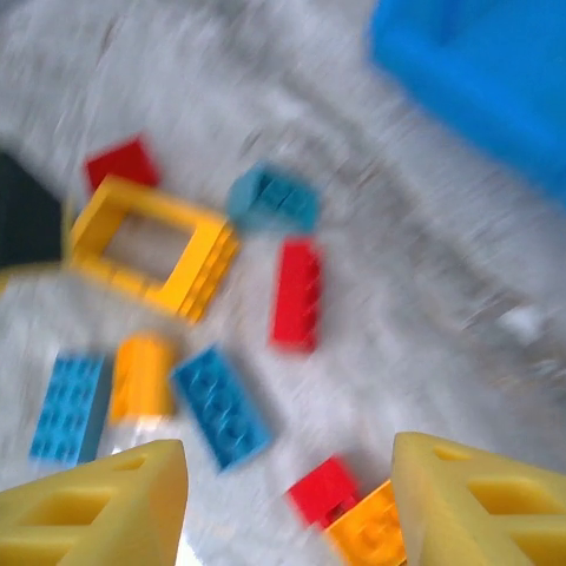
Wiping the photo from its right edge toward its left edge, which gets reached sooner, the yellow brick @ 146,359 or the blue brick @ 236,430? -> the blue brick
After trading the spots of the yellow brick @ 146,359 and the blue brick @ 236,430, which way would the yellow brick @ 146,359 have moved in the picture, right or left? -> right
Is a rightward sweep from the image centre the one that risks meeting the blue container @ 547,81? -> yes
